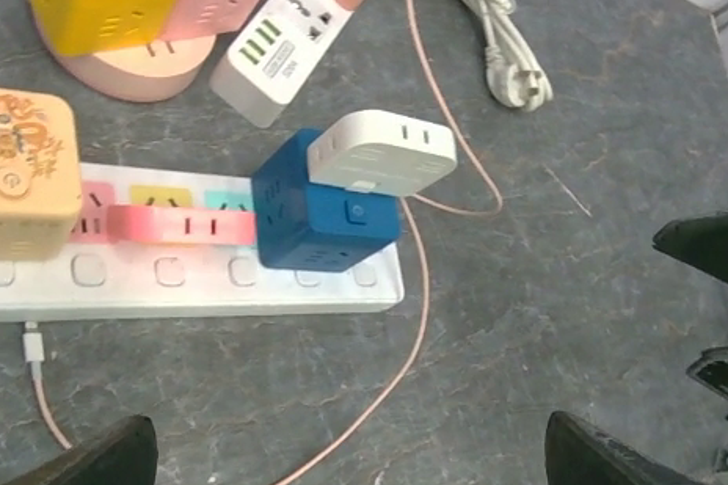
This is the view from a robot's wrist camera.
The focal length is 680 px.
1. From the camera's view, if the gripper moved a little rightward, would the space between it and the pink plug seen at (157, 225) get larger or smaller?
larger
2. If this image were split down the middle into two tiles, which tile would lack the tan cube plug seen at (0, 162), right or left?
right
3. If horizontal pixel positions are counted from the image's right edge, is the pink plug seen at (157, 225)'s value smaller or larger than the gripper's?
larger
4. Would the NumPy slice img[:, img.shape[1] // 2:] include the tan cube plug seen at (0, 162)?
no
